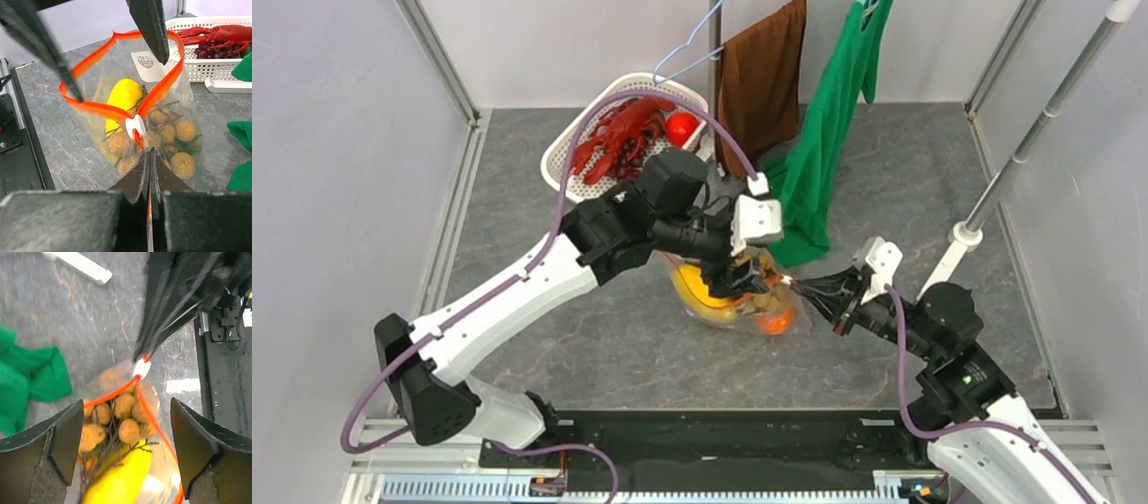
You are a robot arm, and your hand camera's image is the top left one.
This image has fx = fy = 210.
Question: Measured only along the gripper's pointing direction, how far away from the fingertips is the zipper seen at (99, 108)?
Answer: approx. 36 mm

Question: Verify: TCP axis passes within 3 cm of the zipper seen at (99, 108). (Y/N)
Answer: N

